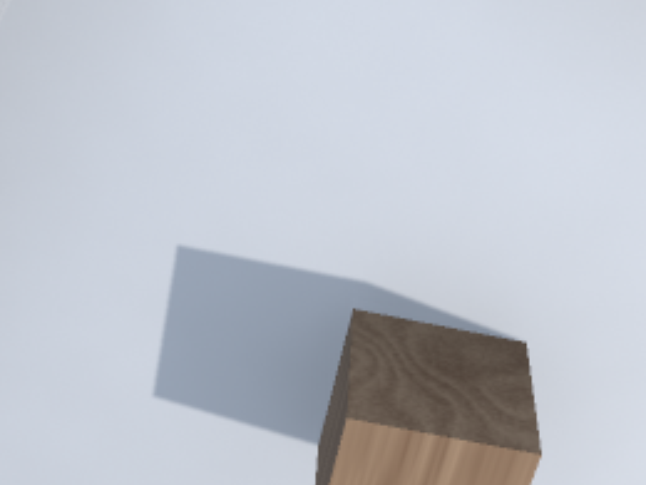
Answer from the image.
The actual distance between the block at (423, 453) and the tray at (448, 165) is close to 5.5 centimetres.
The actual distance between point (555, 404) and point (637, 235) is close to 4.3 centimetres.
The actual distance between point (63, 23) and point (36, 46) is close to 0.7 centimetres.
